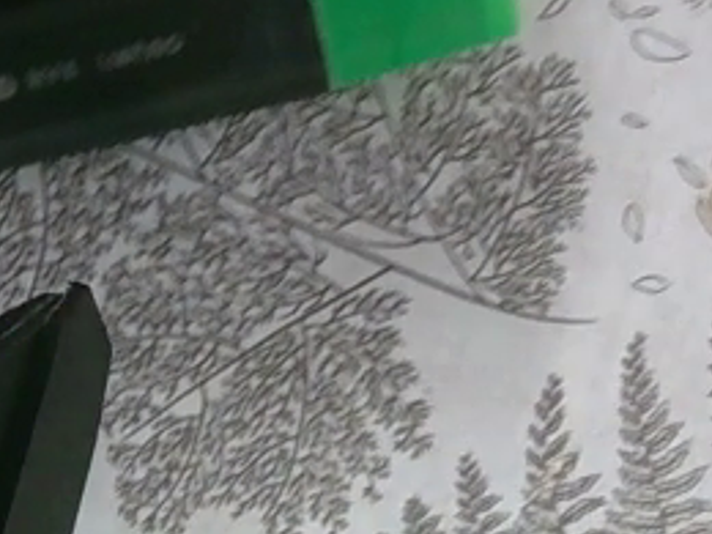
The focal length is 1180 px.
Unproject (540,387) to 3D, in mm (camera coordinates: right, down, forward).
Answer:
(34, 21, 213)

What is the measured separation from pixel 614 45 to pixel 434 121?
0.036 metres

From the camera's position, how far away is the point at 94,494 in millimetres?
201

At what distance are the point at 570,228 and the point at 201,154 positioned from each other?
6.6 cm

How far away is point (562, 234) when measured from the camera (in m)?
0.209

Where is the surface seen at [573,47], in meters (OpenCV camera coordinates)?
(0.039, -0.039, 0.202)

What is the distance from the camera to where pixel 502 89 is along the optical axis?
0.201 metres

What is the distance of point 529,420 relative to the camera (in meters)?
0.214

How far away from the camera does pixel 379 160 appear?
0.200m

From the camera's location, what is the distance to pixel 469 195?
20.4 cm

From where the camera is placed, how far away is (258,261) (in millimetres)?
199

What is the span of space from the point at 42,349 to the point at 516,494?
11.1 cm

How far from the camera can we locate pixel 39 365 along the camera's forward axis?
0.131m

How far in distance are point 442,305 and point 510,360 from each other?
0.017 meters

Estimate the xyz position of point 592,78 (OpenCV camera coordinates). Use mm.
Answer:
(42, -34, 204)

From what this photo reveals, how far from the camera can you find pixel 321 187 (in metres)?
0.199
